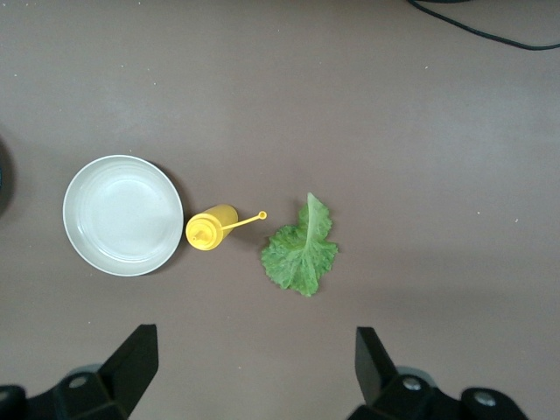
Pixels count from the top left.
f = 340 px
When the lettuce leaf is pulled away from the yellow squeeze bottle at column 212, row 227, which side of the lettuce leaf goes last, right or left?
(A) left
(B) right
(A) left
Does the yellow squeeze bottle at column 212, row 227 sit sideways between the lettuce leaf and the image's right edge?
(A) yes
(B) no
(B) no
